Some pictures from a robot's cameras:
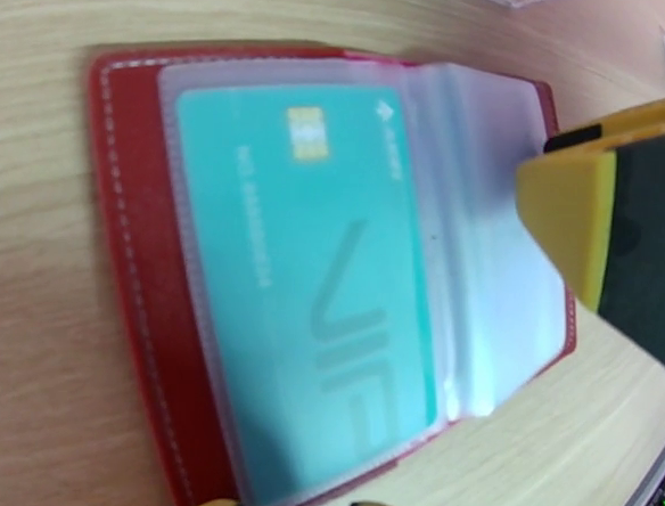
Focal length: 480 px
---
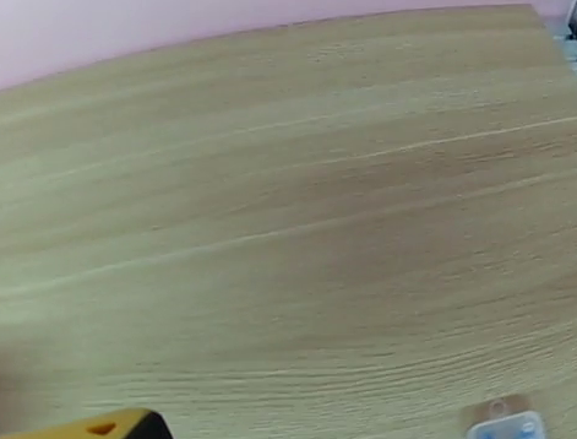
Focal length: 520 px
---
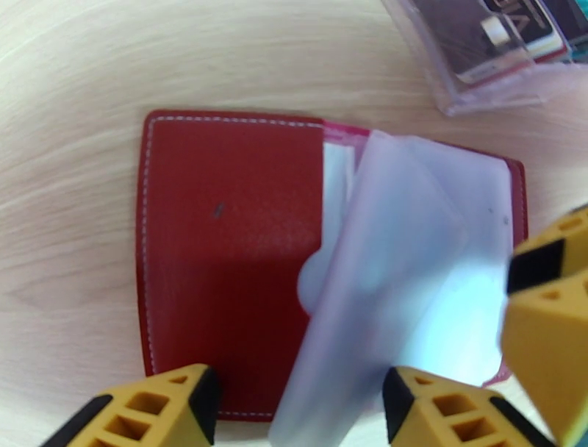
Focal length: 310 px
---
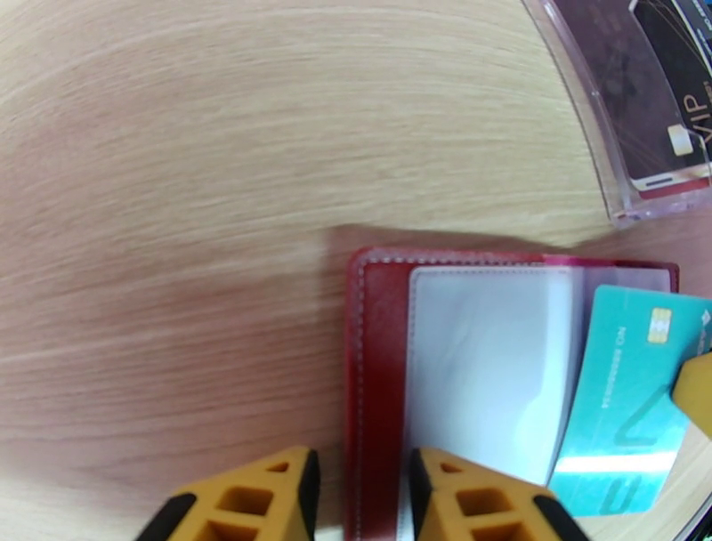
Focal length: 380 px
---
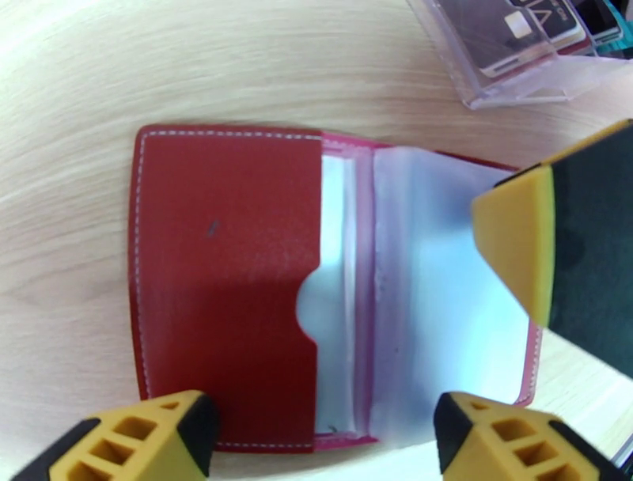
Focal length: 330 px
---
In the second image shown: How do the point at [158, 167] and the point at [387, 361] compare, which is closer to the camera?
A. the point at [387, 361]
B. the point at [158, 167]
A
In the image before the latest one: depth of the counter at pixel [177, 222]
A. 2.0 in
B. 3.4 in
B
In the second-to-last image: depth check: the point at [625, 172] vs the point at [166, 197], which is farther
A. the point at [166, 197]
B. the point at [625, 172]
B
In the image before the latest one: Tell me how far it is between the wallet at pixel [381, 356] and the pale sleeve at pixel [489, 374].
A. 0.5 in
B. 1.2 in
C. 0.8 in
B
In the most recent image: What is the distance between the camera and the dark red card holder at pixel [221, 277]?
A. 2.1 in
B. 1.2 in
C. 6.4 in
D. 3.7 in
D
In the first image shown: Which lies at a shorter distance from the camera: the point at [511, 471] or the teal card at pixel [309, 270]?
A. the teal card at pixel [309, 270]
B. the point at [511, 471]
A
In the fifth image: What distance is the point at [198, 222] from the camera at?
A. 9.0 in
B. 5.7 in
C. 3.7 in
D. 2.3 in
C
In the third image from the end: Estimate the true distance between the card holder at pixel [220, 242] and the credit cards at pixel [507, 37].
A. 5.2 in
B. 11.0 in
A
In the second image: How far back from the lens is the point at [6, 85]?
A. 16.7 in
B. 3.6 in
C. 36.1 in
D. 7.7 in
A
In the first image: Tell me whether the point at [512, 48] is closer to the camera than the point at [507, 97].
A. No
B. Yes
A
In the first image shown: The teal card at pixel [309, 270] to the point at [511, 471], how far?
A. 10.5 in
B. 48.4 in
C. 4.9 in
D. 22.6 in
C
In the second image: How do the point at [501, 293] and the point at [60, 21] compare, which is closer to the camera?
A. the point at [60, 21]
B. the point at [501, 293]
B
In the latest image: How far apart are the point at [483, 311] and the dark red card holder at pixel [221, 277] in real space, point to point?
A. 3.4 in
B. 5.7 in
A
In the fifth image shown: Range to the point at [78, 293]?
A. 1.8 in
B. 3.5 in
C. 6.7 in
B
